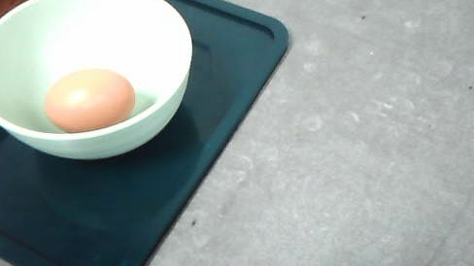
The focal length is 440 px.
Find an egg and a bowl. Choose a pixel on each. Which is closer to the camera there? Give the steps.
Egg: pixel (87, 100), depth ≈ 27.8 cm
Bowl: pixel (120, 28), depth ≈ 30.8 cm
Compare the depths: 27.8 < 30.8
Answer: egg
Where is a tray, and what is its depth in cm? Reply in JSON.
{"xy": [80, 224], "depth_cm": 27.6}
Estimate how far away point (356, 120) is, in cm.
32.3
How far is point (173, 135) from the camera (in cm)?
31.2
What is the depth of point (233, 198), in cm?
29.0
